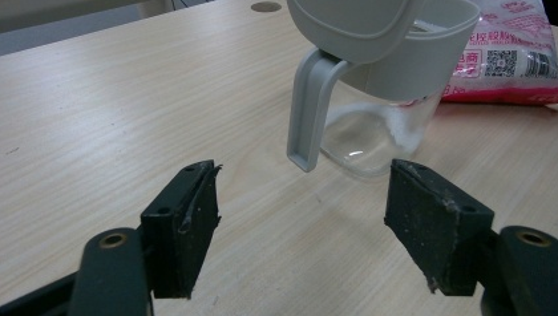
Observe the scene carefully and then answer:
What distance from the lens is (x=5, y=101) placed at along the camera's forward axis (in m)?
0.27

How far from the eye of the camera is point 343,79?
16.8cm

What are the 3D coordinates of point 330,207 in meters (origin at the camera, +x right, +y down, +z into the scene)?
(0.034, 0.033, 0.189)

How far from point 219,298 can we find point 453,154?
197mm

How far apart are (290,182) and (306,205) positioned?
2.2 centimetres

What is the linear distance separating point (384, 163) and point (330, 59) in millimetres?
102

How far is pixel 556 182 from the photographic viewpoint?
0.20 meters

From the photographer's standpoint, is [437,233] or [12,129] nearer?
[437,233]

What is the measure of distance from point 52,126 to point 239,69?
7.13 inches

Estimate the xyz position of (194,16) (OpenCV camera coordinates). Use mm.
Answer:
(-125, -211, 427)

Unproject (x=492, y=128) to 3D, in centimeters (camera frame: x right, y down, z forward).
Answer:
(18.4, -2.6, 24.5)

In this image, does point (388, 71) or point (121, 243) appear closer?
point (121, 243)

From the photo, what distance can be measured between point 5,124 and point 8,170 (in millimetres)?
66

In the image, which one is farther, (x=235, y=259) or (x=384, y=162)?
(x=384, y=162)

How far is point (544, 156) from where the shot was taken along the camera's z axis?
0.727 feet

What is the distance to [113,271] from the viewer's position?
0.06 metres

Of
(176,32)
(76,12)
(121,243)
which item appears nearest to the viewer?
(121,243)

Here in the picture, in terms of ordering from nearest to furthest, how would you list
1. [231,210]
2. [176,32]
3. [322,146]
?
[231,210], [322,146], [176,32]

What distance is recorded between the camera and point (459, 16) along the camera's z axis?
165 millimetres

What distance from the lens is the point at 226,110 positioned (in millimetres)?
264

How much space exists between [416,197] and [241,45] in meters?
0.33

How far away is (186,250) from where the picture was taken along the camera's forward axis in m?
0.07

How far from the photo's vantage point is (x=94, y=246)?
6.5 centimetres
